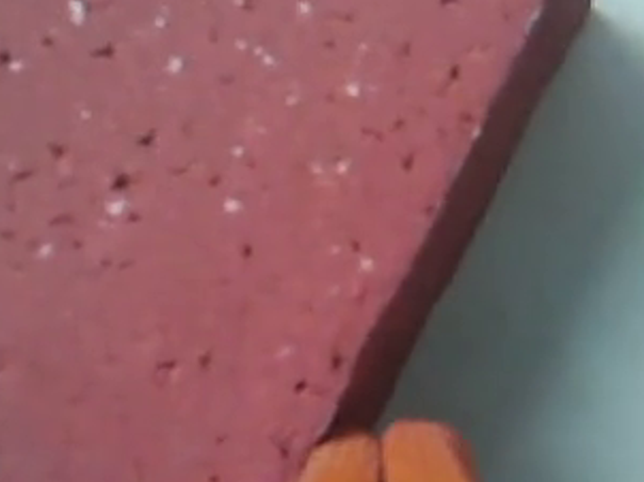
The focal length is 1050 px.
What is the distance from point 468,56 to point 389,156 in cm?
1.5

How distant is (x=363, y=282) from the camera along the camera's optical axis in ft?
0.39

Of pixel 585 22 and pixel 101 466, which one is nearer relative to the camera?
pixel 101 466

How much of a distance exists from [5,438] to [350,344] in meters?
0.04

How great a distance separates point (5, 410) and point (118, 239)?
0.076ft

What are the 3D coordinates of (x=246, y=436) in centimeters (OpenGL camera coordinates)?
(-0.8, -2.2, -11.9)

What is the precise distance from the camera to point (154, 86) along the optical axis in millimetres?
125

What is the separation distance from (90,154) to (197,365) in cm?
2.8

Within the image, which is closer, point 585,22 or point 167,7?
point 167,7

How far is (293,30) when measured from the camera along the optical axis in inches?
4.83

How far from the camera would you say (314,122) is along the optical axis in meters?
0.12

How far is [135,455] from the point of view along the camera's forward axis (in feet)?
0.40

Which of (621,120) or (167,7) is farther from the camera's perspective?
(621,120)

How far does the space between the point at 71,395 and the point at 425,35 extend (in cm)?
5.8

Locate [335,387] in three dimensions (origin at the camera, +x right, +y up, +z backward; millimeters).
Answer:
(2, -16, -118)

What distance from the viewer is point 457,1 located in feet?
0.39

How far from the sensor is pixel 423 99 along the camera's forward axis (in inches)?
4.71

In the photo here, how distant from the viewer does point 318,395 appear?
0.12 m

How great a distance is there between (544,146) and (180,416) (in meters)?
0.07

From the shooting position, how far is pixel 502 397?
159mm

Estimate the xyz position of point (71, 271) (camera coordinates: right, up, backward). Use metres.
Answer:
(-0.029, -0.004, -0.124)
